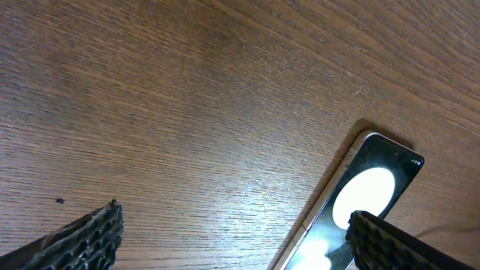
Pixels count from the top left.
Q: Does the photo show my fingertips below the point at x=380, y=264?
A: No.
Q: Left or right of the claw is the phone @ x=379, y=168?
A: Pretty sure it's right.
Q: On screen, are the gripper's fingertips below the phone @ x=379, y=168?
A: Yes.
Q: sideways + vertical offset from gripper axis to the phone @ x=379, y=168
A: Shift 10.2 cm right and 2.8 cm down.
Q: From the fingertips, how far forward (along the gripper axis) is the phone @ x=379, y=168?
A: That'd be 7.9 cm.
